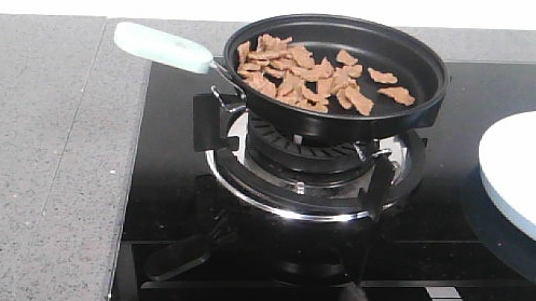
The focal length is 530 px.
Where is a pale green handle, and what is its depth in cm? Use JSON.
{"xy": [139, 40], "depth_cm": 32.7}
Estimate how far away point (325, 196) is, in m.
0.39
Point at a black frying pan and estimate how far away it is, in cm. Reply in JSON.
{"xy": [381, 48], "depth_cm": 43.9}
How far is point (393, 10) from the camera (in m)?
0.66
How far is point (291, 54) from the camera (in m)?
0.42
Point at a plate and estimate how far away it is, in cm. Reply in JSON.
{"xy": [534, 153], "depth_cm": 44.8}
